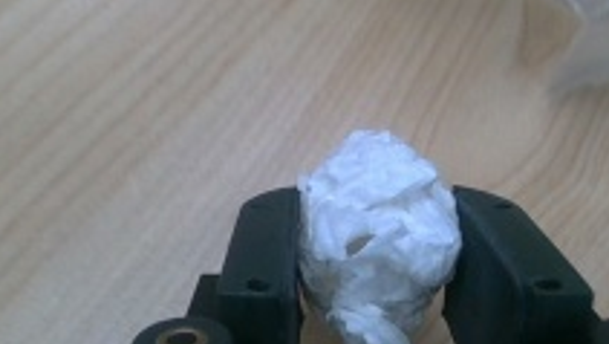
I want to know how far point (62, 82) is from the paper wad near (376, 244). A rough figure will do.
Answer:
9 cm
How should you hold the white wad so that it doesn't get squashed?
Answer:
with a light, gentle grip
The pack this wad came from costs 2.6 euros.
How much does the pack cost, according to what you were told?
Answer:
2.6 euros
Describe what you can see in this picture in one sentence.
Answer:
A crumpled white wad sits between two black gripper fingers over a light brown surface, with part of a pale, translucent object in the top right corner.
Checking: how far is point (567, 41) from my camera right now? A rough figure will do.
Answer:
15 cm
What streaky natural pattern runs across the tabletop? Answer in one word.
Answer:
woodgrain
